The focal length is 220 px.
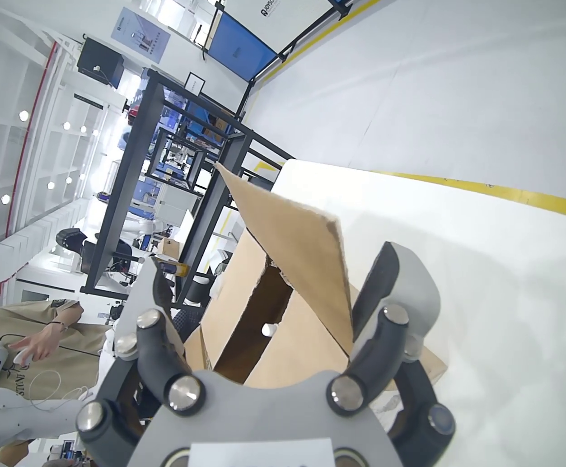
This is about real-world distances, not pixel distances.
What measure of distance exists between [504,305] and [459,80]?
51.98 inches

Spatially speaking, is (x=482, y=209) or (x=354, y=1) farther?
(x=354, y=1)

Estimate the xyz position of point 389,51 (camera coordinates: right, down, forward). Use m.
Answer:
(0.778, -1.323, 1.508)

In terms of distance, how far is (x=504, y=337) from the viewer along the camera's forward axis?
0.647 ft

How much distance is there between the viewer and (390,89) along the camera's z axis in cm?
137.5

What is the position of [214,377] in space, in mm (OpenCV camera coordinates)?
(-20, 41, 61)

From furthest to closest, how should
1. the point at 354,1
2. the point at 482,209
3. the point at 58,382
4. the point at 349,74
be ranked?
the point at 354,1 → the point at 349,74 → the point at 58,382 → the point at 482,209

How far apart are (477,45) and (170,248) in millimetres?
2396

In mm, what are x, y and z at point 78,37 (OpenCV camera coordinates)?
(-2945, -2838, 2662)

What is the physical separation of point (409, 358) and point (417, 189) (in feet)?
1.02

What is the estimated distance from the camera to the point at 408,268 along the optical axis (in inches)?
3.15

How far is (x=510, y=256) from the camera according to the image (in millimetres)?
213

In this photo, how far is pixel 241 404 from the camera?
55 millimetres

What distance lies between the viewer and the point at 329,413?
5.3cm

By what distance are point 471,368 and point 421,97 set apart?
4.634 ft

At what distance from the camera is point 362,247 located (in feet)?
1.21

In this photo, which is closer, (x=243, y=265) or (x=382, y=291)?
(x=382, y=291)

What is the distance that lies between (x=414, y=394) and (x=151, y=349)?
0.274ft

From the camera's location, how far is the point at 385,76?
1448 mm

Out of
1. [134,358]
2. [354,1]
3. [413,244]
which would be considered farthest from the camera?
[354,1]

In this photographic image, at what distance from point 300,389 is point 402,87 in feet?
5.62

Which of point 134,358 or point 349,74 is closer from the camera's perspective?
point 134,358

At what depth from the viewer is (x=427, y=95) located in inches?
44.56
